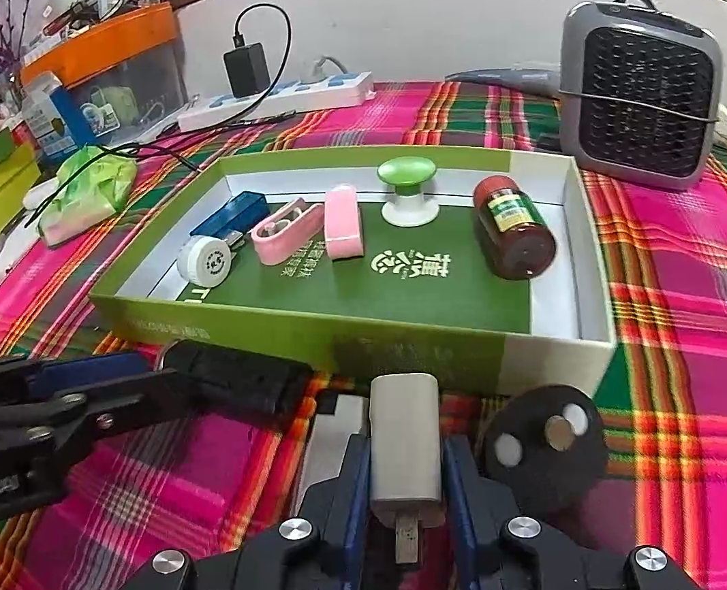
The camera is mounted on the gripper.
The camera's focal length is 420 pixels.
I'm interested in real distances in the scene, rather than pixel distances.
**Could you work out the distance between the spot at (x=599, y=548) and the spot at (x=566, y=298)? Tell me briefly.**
0.114 m or so.

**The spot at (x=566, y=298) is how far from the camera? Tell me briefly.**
Maybe 0.179 m.

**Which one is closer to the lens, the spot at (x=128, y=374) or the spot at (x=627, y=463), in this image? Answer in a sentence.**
It looks like the spot at (x=627, y=463) is nearer.

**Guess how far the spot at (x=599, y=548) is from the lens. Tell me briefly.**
Roughly 0.100 m.

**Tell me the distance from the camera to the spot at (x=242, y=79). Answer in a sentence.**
That's 0.465 m.

